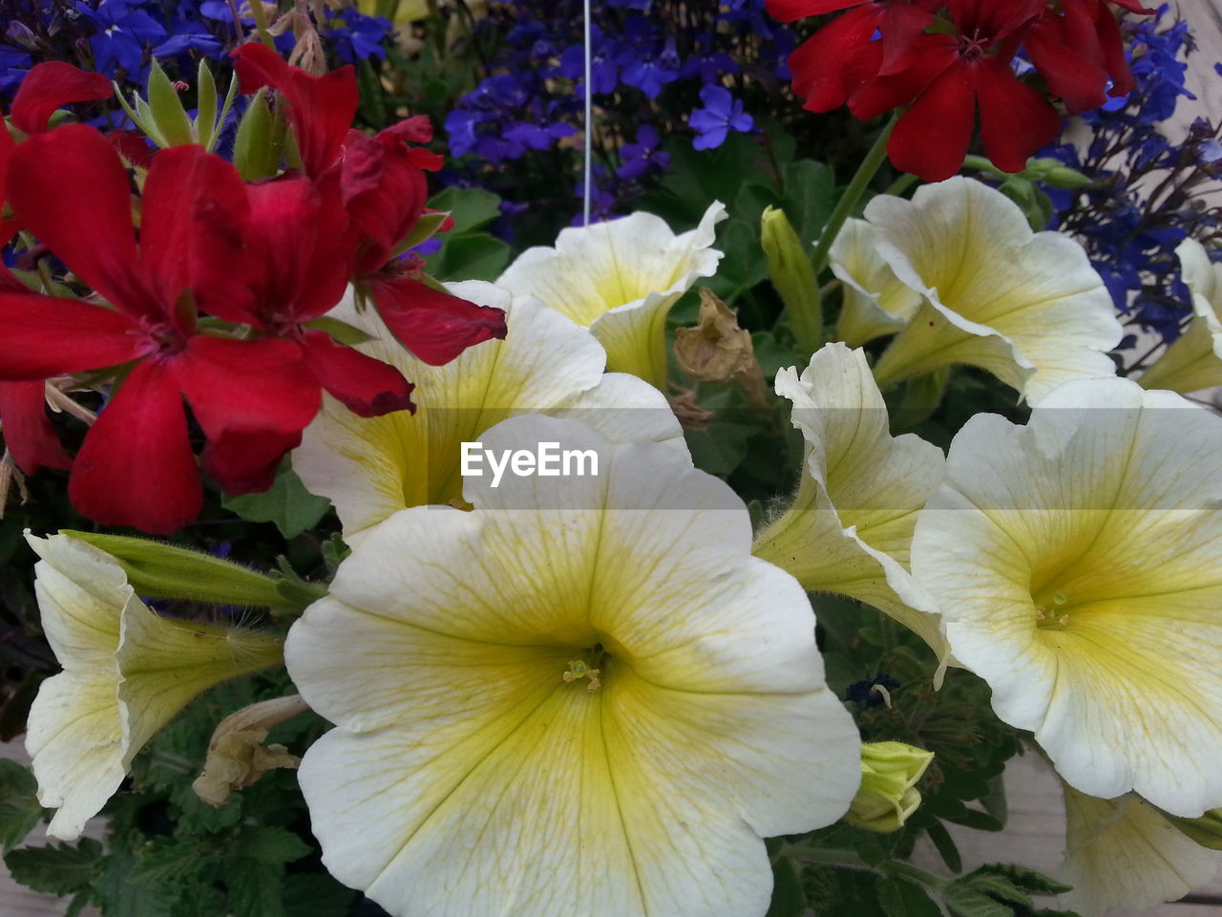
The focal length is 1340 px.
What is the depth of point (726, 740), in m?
0.16
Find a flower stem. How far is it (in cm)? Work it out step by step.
Location: (852, 195)
Endpoints: (815, 275), (898, 113)
Size in pixels = sqrt((898 - 815)**2 + (275 - 113)**2) = 182 px
True size ~ 3.3 cm
Depth = focal length * true size / size in pixels = 1340 * 3.3 / 182 = 24.3 cm
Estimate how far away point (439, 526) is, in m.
0.16
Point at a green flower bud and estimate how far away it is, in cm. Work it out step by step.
Location: (183, 571)
Endpoints: (61, 532), (288, 603)
Size in pixels = sqrt((288 - 61)**2 + (603 - 532)**2) = 238 px
True size ~ 3.2 cm
Depth = focal length * true size / size in pixels = 1340 * 3.2 / 238 = 18.0 cm
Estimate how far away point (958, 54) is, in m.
0.20
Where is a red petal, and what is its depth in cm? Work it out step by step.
Location: (82, 210)
Endpoints: (38, 135), (156, 318)
Size in pixels = sqrt((156 - 38)**2 + (318 - 135)**2) = 218 px
True size ~ 2.4 cm
Depth = focal length * true size / size in pixels = 1340 * 2.4 / 218 = 14.8 cm
